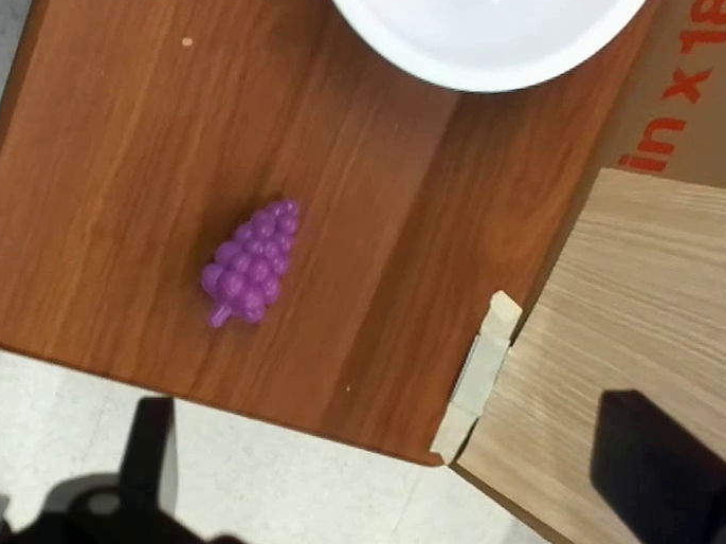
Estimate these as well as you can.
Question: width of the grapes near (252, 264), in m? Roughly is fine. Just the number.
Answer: 0.04

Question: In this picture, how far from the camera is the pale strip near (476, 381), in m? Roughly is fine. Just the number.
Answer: 0.52

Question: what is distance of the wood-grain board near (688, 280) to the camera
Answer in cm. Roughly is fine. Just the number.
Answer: 45

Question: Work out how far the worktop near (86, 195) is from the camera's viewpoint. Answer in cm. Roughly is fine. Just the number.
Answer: 42

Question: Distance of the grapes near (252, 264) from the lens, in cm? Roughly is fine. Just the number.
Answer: 42

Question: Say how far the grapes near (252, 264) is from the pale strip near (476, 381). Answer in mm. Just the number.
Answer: 193

